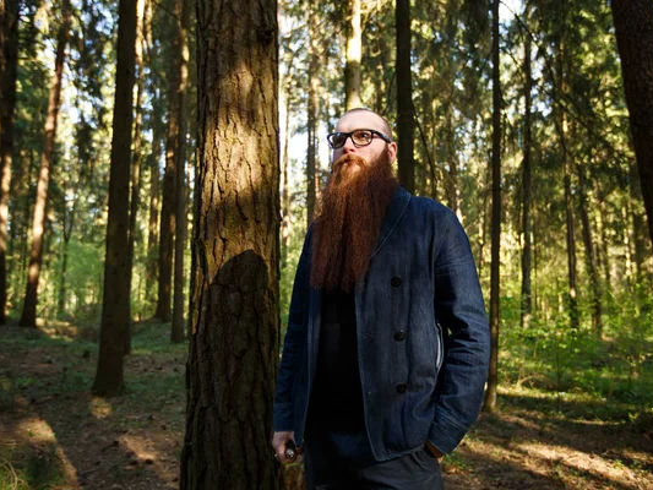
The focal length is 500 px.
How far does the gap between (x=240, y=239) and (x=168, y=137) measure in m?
15.4

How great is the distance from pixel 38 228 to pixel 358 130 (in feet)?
53.2

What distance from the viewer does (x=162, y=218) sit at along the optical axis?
18.4m

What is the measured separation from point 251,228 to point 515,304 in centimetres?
893

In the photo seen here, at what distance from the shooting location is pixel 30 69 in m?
18.6

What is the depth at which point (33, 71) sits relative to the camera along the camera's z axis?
17997mm

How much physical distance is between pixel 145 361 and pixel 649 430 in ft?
33.5

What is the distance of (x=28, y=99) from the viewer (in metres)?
19.3

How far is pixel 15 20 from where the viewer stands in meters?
10.7

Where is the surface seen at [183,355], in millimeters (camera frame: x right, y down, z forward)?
(-3758, 2906, 13059)

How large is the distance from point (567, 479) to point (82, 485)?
5.15 metres

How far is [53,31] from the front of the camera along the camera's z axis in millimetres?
13352

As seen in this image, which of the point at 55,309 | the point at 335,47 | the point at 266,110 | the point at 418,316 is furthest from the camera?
the point at 55,309

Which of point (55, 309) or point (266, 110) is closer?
point (266, 110)

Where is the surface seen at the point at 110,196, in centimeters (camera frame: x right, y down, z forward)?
(-352, -79, 814)

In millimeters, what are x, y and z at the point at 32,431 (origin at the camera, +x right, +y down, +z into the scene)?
(-3808, 2419, 6454)

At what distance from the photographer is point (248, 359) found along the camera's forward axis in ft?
10.1

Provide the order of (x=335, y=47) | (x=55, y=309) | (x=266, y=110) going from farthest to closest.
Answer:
(x=55, y=309) → (x=335, y=47) → (x=266, y=110)

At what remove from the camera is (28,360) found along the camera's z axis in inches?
423

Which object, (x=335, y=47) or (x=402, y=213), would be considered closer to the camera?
(x=402, y=213)

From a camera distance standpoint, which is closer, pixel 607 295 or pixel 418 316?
pixel 418 316

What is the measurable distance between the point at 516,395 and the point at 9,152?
15.0 m

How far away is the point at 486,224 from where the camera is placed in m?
24.0
